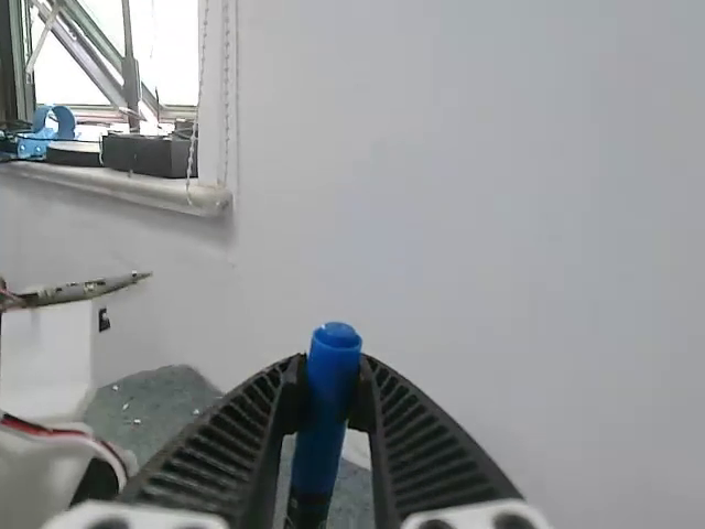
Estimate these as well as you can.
**Question:** Please tell me the depth of the spot at (512,61) as seen from the camera.
[a] 55 cm
[b] 38 cm
**Answer:** [b]

**Question:** Which of these is closer to the viewer: the spot at (491,359) or the spot at (210,205)?
[a] the spot at (491,359)
[b] the spot at (210,205)
**Answer:** [a]

**Question:** What depth would a depth sensor at the camera report for the spot at (431,321)?
[a] 101 cm
[b] 46 cm
**Answer:** [b]

